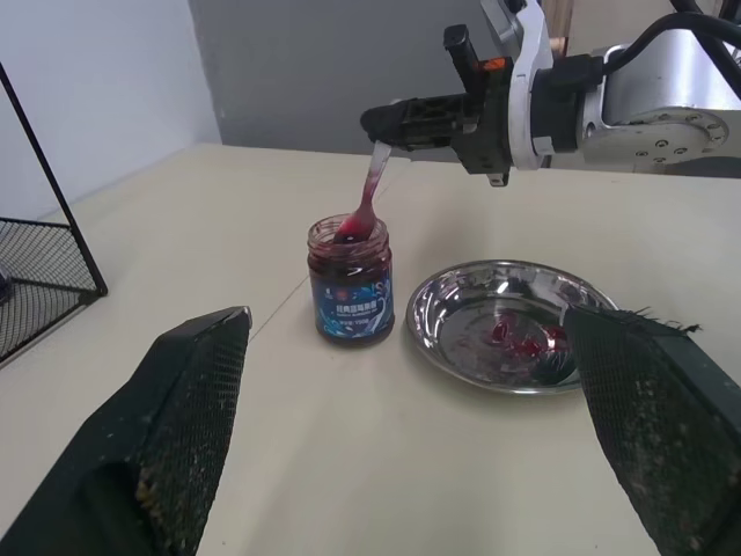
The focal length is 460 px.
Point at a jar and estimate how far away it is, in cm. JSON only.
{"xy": [349, 272], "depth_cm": 29.6}
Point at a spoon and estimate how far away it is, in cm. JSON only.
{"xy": [356, 228], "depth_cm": 29.7}
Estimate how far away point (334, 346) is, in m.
0.33
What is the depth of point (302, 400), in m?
0.29
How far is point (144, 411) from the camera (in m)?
0.06
